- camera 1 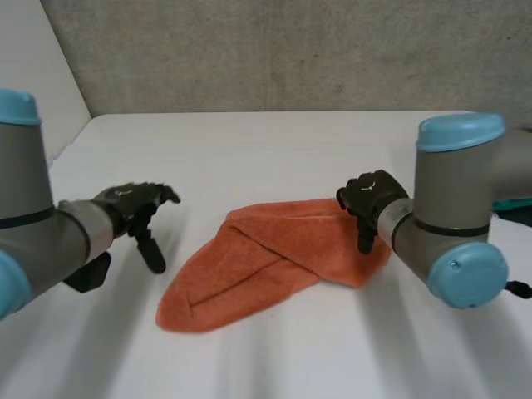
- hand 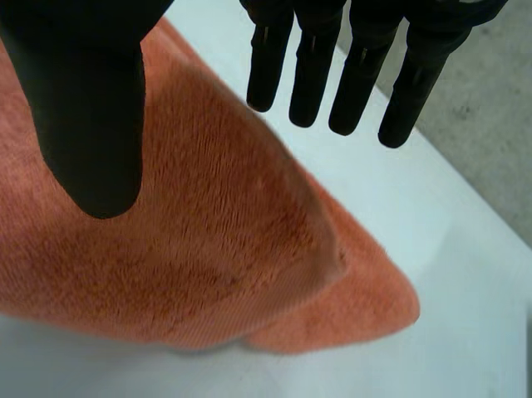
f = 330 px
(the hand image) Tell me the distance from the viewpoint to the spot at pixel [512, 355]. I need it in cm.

Approx. 31.6cm

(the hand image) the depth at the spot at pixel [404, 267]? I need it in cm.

Approx. 31.8cm

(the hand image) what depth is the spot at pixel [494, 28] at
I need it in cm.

Approx. 48.5cm

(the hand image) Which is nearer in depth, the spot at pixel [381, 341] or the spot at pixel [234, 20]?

The spot at pixel [381, 341]

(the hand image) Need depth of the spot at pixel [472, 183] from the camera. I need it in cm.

Approx. 55.9cm

